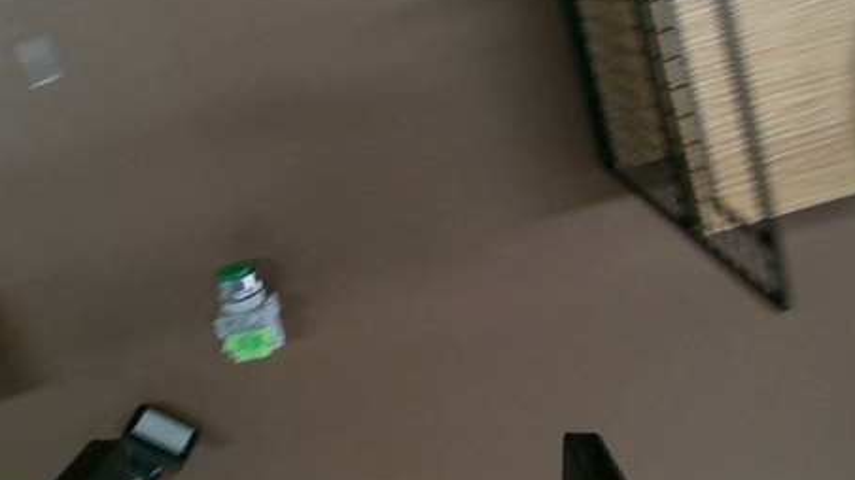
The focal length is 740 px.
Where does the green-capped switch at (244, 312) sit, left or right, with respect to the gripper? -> left
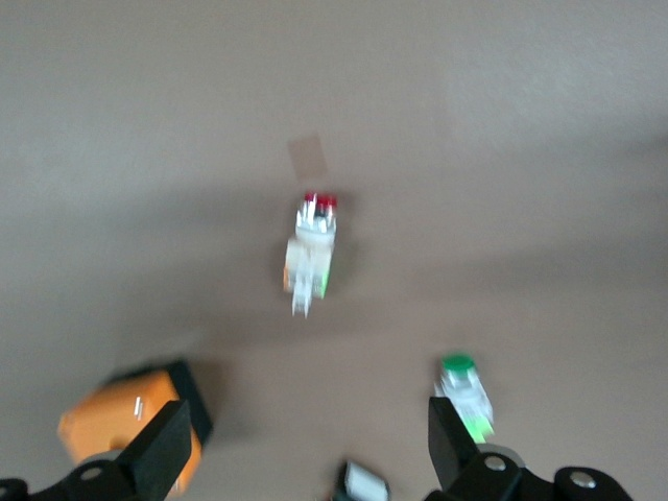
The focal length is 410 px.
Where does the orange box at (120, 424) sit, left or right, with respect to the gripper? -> left
